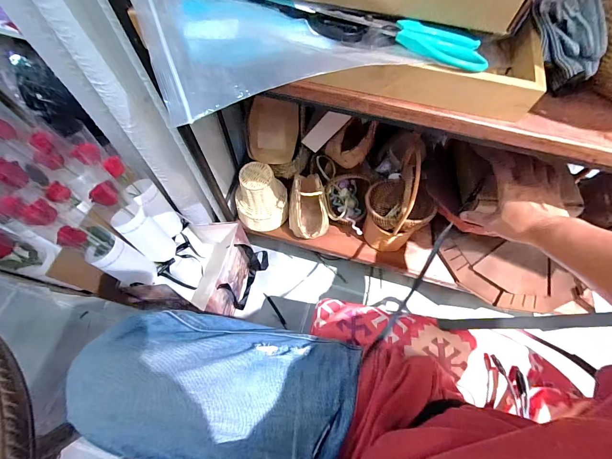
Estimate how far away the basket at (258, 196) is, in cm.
76.0
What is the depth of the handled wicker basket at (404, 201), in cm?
68.1
